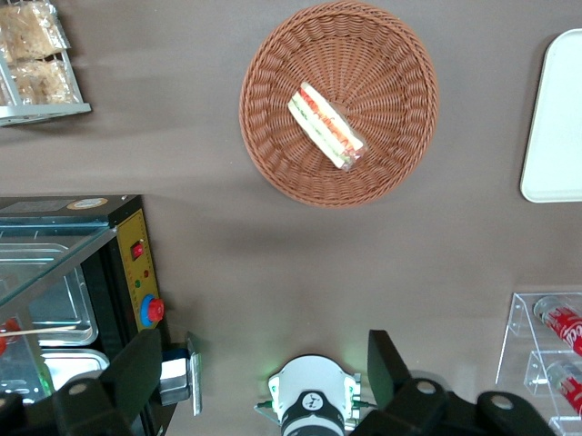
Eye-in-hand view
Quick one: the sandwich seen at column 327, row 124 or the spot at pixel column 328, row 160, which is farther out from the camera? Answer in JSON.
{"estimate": "spot at pixel column 328, row 160"}
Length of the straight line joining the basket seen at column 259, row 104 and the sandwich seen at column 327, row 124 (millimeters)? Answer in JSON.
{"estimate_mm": 123}
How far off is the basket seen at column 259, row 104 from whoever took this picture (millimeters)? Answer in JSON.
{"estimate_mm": 547}
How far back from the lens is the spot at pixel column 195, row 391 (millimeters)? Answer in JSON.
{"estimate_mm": 731}
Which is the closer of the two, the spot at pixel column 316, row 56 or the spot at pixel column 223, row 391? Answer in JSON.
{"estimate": "spot at pixel column 316, row 56"}
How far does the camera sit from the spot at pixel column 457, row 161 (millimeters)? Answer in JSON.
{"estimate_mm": 596}
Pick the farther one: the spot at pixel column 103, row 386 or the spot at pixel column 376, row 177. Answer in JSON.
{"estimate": "spot at pixel column 376, row 177"}
